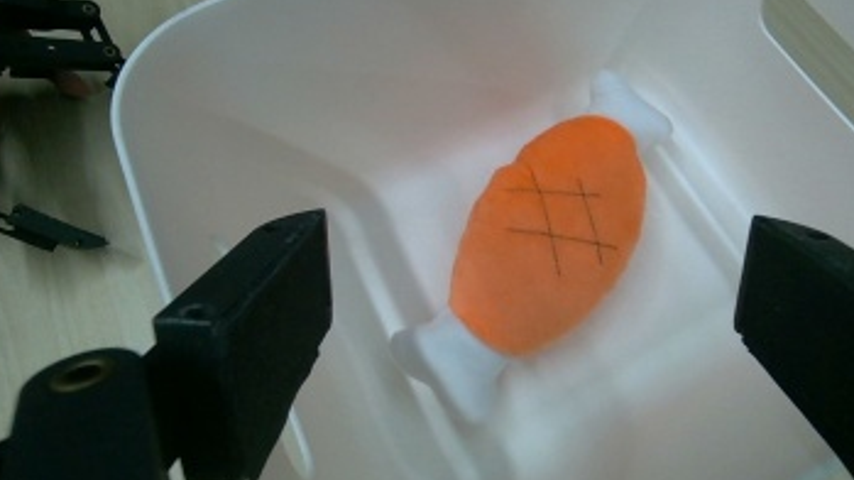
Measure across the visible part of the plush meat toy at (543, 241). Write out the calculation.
Real size: about 18.3 cm
Edges: (422, 380), (658, 111)
Size in the image = sqrt((658 - 422)^2 + (380 - 111)^2) = 358 px
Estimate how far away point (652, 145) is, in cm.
28.9
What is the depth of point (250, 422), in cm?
6.9
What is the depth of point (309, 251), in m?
0.087
